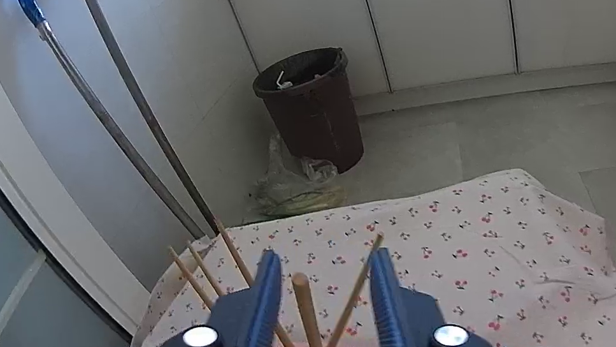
Tell me if the brown bin would slide into a 500 mm opening without touching the sides.
(A) No (B) Yes
(B)
Compare the depth of the brown bin and the cloth; which is closer to the camera?
(A) the brown bin (B) the cloth
(B)
